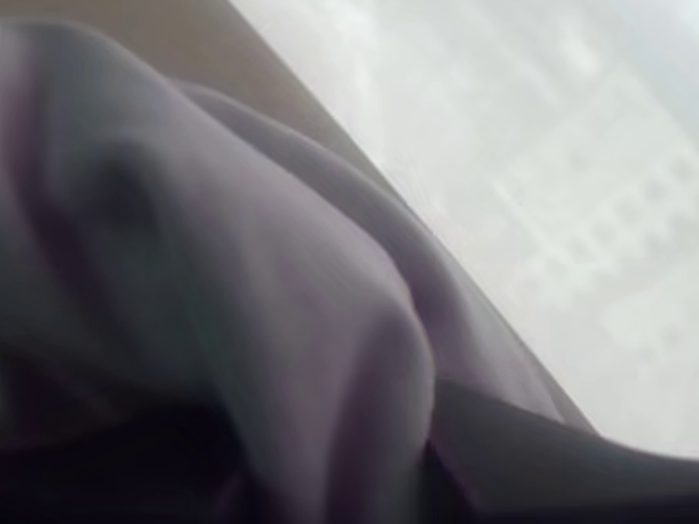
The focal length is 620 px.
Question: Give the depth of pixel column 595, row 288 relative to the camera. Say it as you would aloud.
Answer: Fifty-seven centimetres

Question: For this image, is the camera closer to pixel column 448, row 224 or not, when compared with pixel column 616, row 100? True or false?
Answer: False

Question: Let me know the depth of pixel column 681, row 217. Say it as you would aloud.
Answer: Fifty-one centimetres

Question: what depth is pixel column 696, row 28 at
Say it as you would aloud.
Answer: Forty-five centimetres

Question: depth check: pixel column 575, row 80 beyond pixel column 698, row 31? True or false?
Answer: True

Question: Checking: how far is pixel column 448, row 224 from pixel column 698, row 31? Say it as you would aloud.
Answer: Thirty-one centimetres

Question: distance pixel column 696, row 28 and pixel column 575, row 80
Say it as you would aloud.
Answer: Twelve centimetres

